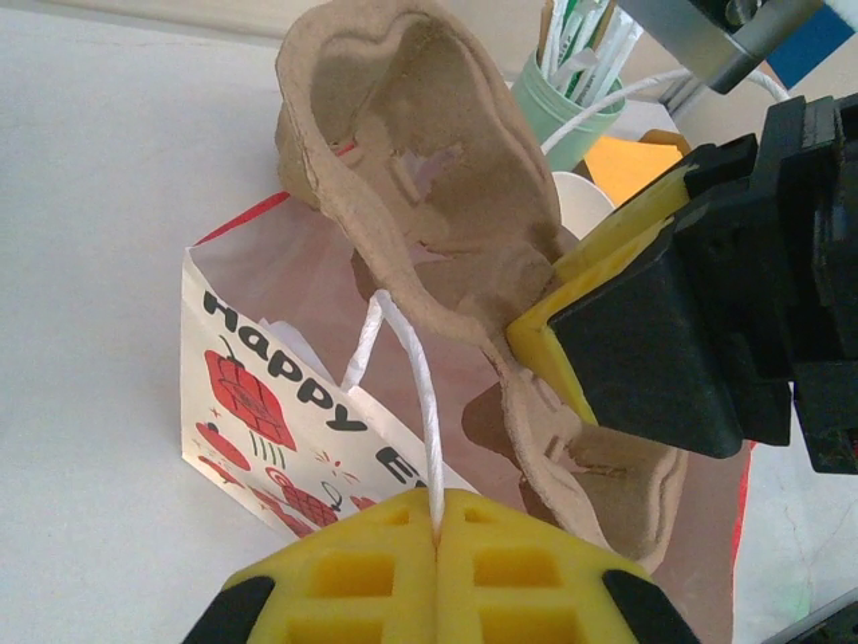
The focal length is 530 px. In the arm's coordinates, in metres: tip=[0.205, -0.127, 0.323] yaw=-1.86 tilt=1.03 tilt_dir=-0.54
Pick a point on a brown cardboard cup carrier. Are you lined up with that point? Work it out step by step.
Brown cardboard cup carrier: at (443, 184)
Where the gripper would land if lowered straight down: (255, 600)
Error right in the picture ~ 0.022 m
Error up in the picture ~ 0.132 m
Picture right, in the arm's axes = (cos(yaw), sin(yaw)) = (cos(-1.86), sin(-1.86)) = (-0.285, -0.958)
Picture up, in the arm's axes = (-sin(yaw), cos(yaw)) = (0.958, -0.285)
Move = error right * picture right + error up * picture up = 0.022 * (-0.285, -0.958) + 0.132 * (0.958, -0.285) = (0.120, -0.059) m
New position = tip + move = (0.205, -0.127) + (0.120, -0.059) = (0.325, -0.186) m
Length of the move = sqrt(0.120**2 + (-0.059)**2) = 0.134 m
Lined up (within 0.02 m)? 0.134 >= 0.02, so no
